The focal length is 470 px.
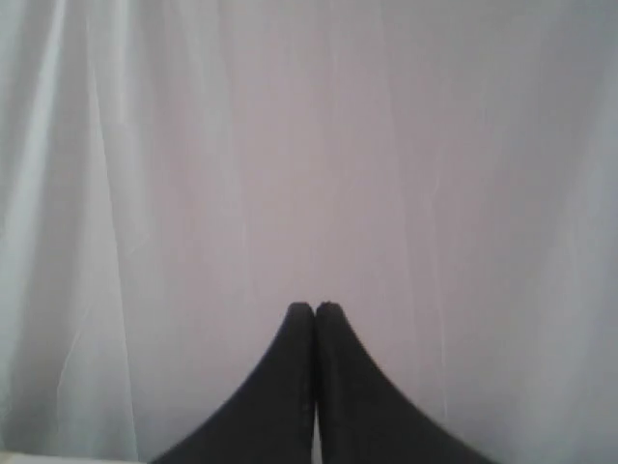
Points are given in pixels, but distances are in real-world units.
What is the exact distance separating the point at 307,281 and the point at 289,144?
0.178 m

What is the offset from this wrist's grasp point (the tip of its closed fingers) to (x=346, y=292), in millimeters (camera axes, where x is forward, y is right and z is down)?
(495, 49, 74)

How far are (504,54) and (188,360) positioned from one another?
1.824ft

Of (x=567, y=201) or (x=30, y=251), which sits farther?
(x=30, y=251)

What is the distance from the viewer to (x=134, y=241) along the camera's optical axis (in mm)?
637

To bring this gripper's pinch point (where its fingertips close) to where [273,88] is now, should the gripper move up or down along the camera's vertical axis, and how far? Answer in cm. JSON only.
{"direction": "up", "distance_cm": 18.1}

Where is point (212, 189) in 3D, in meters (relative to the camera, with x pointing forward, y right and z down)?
(0.613, -0.122, -0.027)

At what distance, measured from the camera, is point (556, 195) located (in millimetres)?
577

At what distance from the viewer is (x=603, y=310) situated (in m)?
0.591

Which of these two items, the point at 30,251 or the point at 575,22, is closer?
the point at 575,22

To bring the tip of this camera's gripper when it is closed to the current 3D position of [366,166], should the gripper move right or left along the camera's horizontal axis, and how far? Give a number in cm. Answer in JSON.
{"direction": "right", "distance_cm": 7.2}

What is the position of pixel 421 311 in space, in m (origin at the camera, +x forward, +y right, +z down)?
(0.610, 0.146, 0.130)

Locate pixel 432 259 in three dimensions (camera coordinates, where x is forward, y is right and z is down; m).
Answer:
(0.599, 0.157, 0.062)

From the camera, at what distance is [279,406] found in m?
0.073

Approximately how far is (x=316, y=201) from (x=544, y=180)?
0.275m

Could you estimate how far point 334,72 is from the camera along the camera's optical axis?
0.574 meters

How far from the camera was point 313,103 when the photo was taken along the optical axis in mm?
583

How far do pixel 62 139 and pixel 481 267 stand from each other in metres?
0.568

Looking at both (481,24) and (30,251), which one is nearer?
(481,24)

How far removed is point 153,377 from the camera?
0.662 m

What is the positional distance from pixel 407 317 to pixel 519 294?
0.139 metres

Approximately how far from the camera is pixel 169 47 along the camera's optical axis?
0.586 meters

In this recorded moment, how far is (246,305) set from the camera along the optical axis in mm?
631

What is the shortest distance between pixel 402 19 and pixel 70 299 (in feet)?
1.918

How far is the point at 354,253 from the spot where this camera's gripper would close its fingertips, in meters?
0.491
